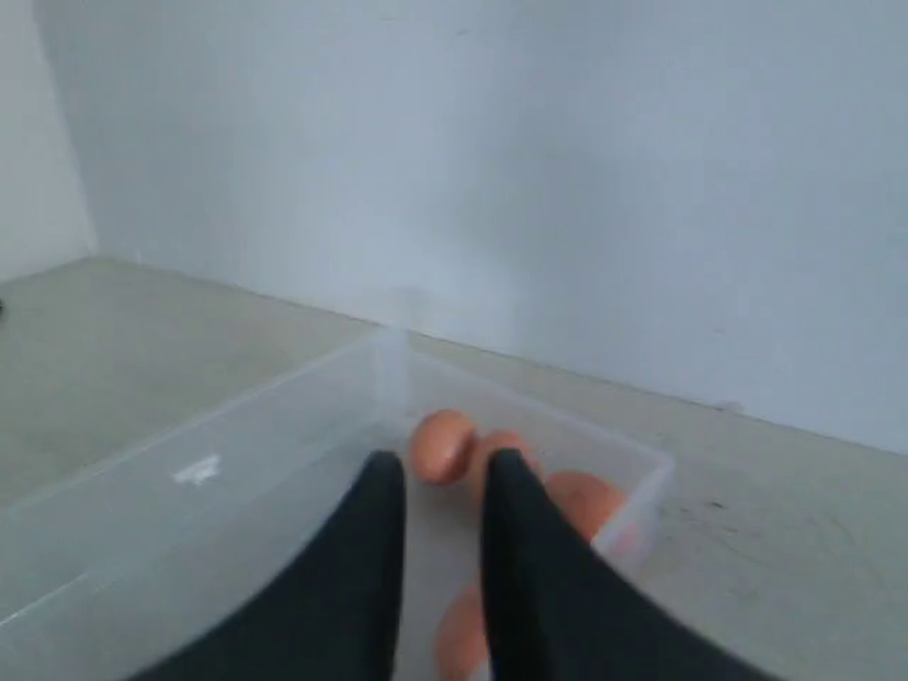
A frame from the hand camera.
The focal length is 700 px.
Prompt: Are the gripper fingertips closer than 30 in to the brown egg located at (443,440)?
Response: yep

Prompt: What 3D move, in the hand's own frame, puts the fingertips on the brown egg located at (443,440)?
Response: 0.1 in to the left, then 5.8 in down, then 11.4 in forward

